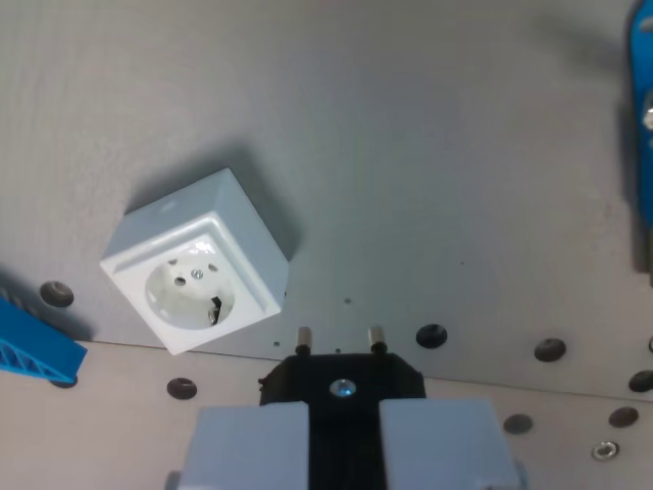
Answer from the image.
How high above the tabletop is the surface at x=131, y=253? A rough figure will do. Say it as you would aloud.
Forty-seven millimetres
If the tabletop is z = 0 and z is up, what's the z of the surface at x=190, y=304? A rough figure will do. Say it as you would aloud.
Thirty-eight millimetres
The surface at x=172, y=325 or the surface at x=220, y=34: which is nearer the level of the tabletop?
The surface at x=220, y=34
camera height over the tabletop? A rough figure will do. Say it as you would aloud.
Two hundred eighty-five millimetres
